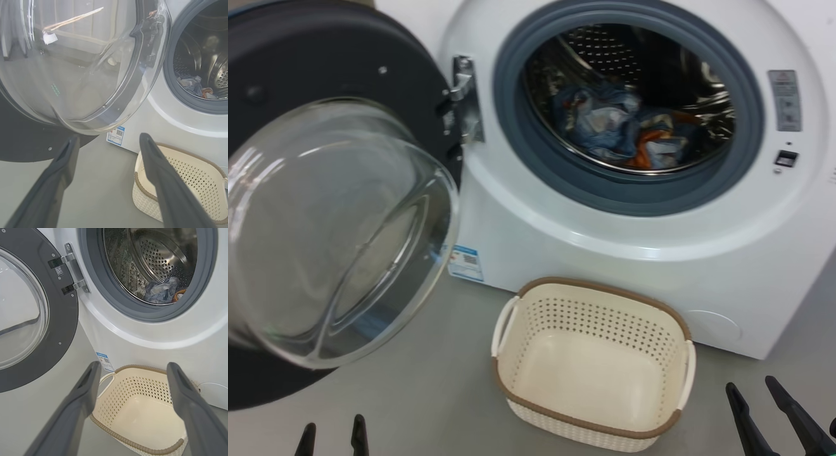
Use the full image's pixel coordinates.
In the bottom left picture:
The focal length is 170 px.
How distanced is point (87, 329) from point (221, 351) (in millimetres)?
443

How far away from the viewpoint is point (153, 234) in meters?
0.59

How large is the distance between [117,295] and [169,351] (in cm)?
21.6

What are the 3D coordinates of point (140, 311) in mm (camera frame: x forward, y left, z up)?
(445, -73, 83)

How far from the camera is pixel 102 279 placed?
0.46 meters

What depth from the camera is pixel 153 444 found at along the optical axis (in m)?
0.45

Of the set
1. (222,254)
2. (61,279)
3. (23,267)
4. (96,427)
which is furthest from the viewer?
(96,427)

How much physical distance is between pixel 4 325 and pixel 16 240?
19.7cm

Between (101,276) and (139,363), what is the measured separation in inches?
11.51

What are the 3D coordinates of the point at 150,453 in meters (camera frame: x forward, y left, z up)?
(0.319, -0.072, -0.218)

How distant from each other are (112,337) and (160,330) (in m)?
0.18

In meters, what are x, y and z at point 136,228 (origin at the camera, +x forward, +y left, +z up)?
(0.610, -0.084, 0.433)

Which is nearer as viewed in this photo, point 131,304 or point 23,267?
point 23,267

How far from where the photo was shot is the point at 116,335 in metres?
0.53

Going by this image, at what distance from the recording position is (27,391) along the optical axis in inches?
33.08

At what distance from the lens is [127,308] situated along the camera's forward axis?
1.500ft

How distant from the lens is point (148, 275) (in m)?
0.67

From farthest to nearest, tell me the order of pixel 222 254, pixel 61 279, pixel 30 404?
pixel 30 404 > pixel 61 279 > pixel 222 254

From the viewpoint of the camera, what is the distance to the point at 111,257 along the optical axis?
50.3 cm

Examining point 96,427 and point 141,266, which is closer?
point 96,427

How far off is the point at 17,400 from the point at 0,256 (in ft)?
2.21

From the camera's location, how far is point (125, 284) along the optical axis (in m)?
0.62

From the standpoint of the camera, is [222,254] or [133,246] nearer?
[222,254]
